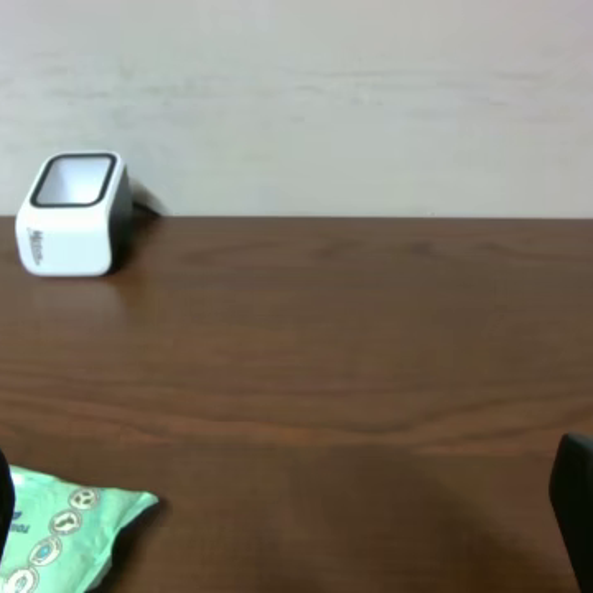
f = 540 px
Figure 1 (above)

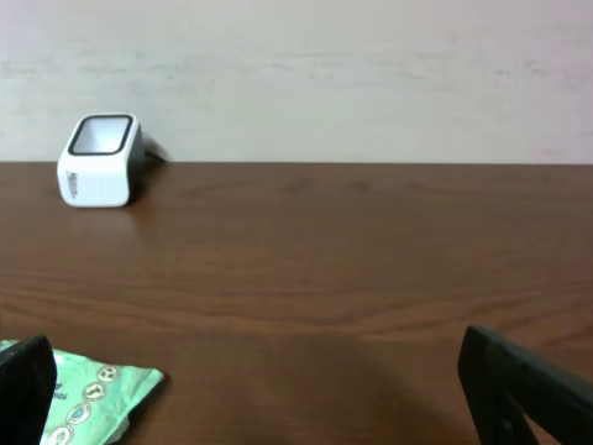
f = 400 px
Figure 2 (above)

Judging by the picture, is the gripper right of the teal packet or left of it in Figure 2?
right
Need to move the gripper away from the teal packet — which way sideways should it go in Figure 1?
right
